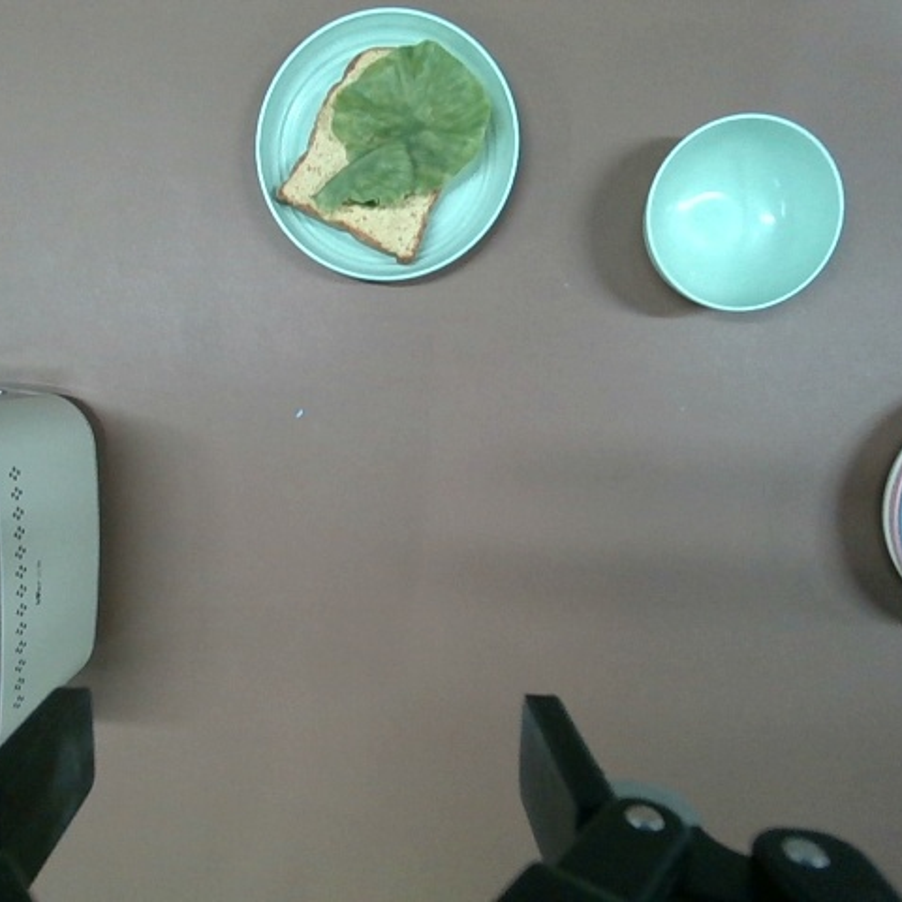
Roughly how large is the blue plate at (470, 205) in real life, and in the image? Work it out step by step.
Actual size: about 20.0 cm
Edge pixels: (292, 239), (482, 49)
Size in the image = sqrt((482 - 292)^2 + (239 - 49)^2) = 269 px
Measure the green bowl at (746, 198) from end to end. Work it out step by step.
Actual size: about 13.3 cm
Edge pixels: (645, 213), (842, 213)
Size in the image = 842 - 645 = 197 px
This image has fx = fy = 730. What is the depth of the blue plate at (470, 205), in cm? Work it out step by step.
Depth = focal length * actual size / size in the image = 730 * 20.0 / 269 = 54.3 cm
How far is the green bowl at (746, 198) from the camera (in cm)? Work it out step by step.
Depth = focal length * actual size / size in the image = 730 * 13.3 / 197 = 49.3 cm
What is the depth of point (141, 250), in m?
0.590
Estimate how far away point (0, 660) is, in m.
0.462
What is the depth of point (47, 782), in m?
0.130
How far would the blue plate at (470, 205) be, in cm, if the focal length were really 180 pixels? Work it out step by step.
Depth = focal length * actual size / size in the image = 180 * 20.0 / 269 = 13.4 cm
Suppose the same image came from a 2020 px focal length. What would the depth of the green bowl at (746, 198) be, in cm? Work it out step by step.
Depth = focal length * actual size / size in the image = 2020 * 13.3 / 197 = 136.4 cm
